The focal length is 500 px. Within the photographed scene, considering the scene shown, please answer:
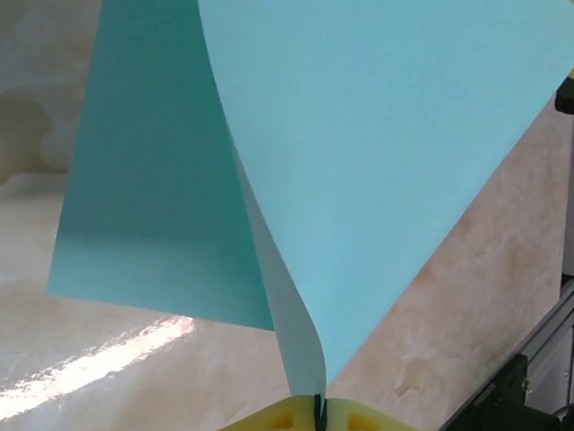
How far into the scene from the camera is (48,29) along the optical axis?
0.165 metres

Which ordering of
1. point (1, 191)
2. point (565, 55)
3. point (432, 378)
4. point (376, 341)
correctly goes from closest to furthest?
point (565, 55), point (1, 191), point (376, 341), point (432, 378)

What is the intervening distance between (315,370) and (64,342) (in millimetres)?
119

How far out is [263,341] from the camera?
0.811 ft

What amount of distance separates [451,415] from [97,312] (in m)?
0.350

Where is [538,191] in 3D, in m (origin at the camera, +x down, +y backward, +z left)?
(-0.025, -0.503, -0.263)

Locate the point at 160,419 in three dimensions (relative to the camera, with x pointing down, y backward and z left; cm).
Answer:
(8.7, -20.9, 5.4)

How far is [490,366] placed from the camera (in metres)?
0.471

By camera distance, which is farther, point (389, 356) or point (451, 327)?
point (451, 327)

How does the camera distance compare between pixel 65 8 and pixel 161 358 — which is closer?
pixel 65 8

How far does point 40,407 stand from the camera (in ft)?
0.573

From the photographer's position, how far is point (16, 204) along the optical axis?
6.44 inches

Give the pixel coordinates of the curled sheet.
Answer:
(363, 127)

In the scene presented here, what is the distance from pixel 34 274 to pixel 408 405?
29.0 cm

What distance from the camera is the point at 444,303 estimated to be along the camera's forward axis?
0.381 m

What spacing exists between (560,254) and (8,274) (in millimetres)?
603

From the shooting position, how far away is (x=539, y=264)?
533mm

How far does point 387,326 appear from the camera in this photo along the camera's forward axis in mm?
327
